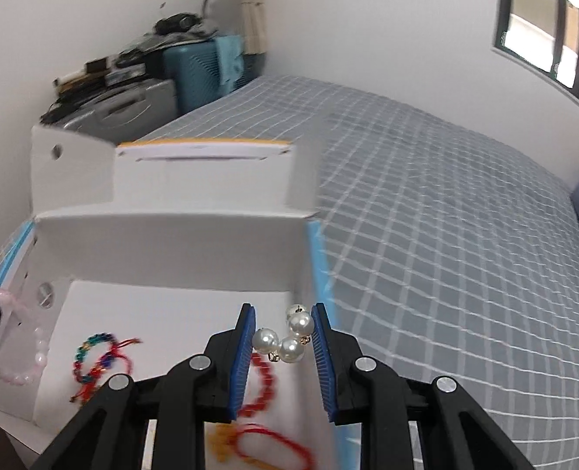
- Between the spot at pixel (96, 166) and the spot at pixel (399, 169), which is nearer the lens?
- The spot at pixel (96, 166).
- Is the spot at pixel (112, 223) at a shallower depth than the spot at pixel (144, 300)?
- Yes.
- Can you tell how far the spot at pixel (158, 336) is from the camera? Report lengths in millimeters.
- 267 millimeters.
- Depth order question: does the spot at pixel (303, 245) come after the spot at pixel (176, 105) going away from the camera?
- No.
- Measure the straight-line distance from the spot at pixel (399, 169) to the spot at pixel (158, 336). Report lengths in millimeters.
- 640 millimeters.
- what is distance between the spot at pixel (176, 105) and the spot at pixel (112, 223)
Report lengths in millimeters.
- 775 millimeters.
